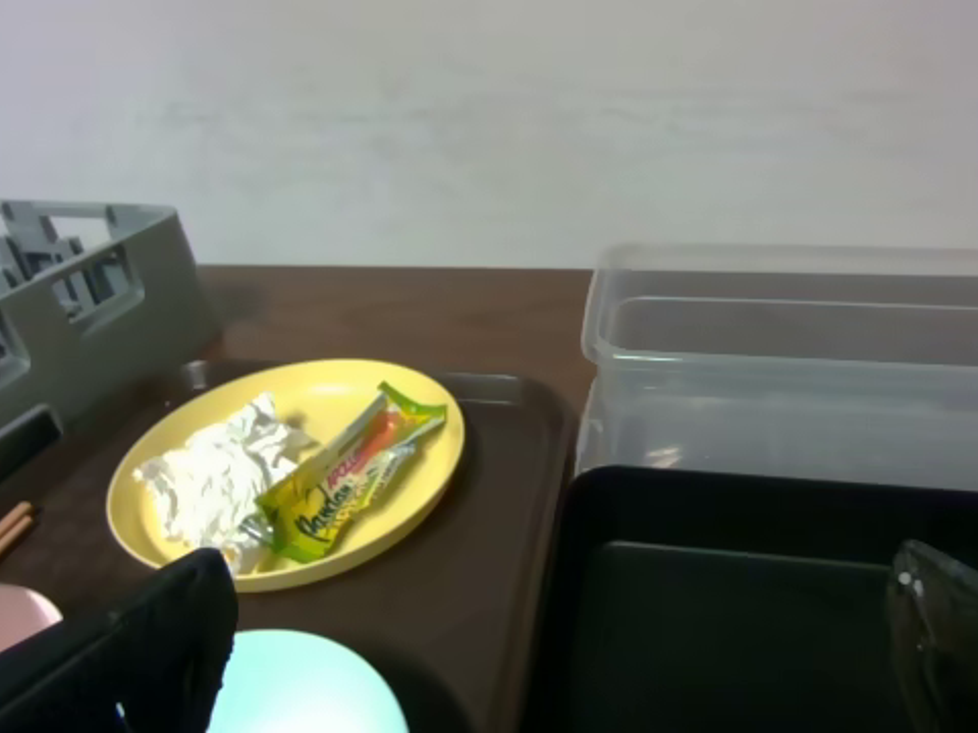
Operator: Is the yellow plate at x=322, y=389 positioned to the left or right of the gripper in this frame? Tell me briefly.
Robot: Easy: left.
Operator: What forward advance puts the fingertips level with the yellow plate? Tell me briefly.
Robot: Something like 312 millimetres.
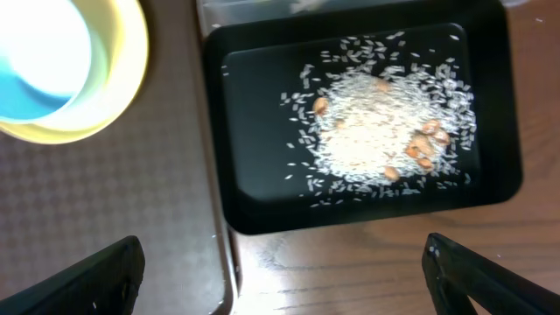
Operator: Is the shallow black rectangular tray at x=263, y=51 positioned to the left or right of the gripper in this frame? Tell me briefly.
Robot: Easy: left.
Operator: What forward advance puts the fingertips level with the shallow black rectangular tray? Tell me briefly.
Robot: Something like 231 millimetres.
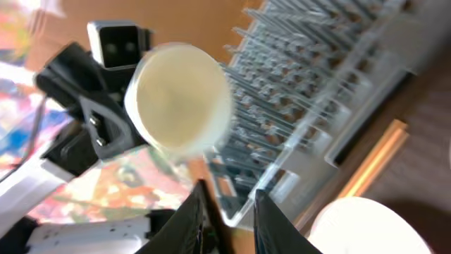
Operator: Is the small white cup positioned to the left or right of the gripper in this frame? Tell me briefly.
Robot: Easy: left.
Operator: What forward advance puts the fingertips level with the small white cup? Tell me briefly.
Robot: Something like 71 millimetres.
